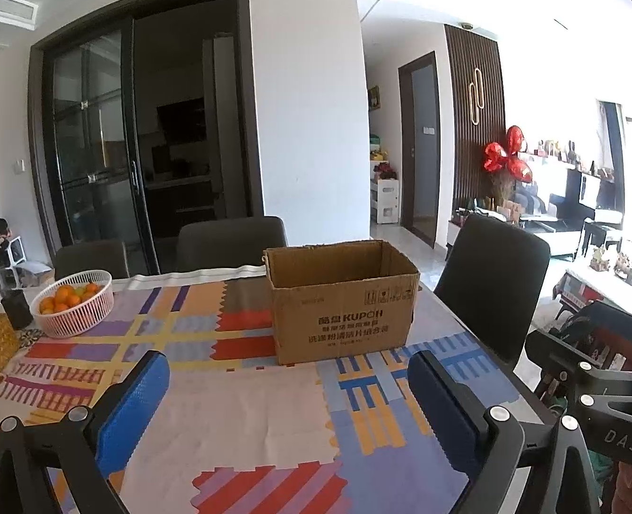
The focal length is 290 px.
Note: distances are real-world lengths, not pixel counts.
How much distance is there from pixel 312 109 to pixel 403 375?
136.8 centimetres

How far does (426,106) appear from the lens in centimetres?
301.7

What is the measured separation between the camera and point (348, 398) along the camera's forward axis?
0.387 meters

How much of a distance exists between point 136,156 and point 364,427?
174.2cm

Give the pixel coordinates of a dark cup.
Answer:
(16, 309)

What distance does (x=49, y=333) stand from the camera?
1.502ft

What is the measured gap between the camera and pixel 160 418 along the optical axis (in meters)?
0.330

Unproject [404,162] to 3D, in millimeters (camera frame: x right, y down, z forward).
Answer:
(1165, -1216, 3513)

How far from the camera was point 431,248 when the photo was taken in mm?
3038

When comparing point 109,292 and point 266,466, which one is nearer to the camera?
point 266,466

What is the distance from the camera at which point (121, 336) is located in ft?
1.655

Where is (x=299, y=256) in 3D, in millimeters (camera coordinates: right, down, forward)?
(-30, -1, 535)

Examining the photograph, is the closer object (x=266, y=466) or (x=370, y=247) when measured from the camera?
(x=266, y=466)

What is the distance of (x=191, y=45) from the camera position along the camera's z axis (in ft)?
4.573

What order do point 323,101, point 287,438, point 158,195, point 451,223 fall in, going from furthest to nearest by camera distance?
1. point 158,195
2. point 451,223
3. point 323,101
4. point 287,438

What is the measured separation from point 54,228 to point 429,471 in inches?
89.97

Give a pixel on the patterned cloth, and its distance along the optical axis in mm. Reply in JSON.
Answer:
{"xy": [245, 401], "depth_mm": 380}

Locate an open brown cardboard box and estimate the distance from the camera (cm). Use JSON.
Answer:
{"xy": [341, 300], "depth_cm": 41.9}

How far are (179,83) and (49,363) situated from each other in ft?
5.909

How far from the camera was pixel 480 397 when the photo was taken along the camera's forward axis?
1.176 ft
